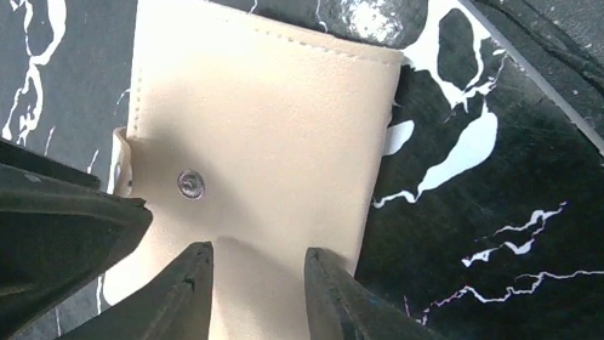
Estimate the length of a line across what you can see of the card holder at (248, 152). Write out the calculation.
Physical size ≈ 7.6 cm
Opposite edges: (113, 166), (364, 224)
Size in the image = sqrt((364 - 113)^2 + (224 - 166)^2) = 258 px
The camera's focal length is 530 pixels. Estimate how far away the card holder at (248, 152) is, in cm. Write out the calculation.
Distance = focal length * physical size / size in the image = 530 * 7.6 / 258 = 15.6 cm
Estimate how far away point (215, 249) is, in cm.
15.6
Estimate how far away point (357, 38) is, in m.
0.139
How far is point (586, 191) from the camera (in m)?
0.115
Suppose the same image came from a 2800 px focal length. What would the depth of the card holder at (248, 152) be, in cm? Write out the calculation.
Distance = focal length * physical size / size in the image = 2800 * 7.6 / 258 = 82.5 cm
